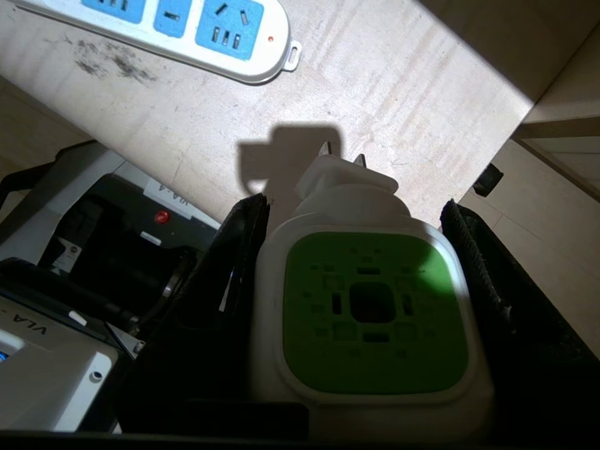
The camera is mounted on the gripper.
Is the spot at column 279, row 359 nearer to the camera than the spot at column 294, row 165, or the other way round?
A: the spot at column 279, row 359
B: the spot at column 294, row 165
A: the spot at column 279, row 359
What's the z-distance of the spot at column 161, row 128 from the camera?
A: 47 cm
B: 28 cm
B: 28 cm
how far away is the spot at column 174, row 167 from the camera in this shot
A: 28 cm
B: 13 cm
A: 28 cm
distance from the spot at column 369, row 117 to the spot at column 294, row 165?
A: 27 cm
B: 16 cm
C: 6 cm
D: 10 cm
C: 6 cm
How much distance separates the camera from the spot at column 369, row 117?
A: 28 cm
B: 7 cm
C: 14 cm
A: 28 cm
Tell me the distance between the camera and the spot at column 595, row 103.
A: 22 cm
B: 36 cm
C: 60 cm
A: 22 cm
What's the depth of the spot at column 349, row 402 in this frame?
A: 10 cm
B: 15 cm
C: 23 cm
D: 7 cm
D: 7 cm
